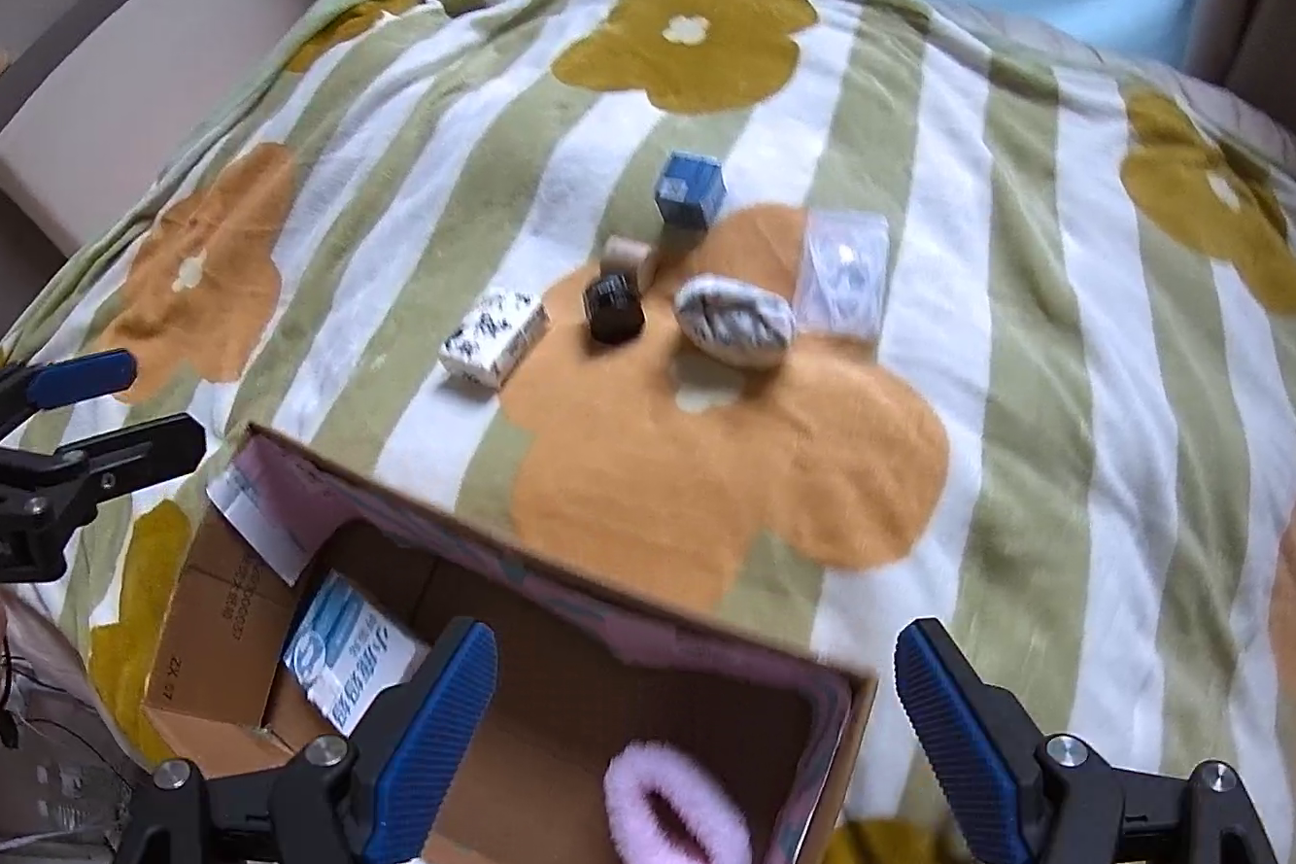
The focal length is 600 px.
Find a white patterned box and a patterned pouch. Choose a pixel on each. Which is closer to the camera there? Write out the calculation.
White patterned box: pixel (492, 337), depth: about 35.1 cm
Patterned pouch: pixel (734, 317), depth: about 31.3 cm
Depths: 31.3 < 35.1
Closer to the camera: patterned pouch
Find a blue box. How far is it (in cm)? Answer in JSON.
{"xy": [690, 190], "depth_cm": 35.7}
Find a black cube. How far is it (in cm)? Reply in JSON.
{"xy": [613, 306], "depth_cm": 34.9}
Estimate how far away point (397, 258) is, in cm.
41.5
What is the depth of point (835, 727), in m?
0.197
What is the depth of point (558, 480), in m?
0.322
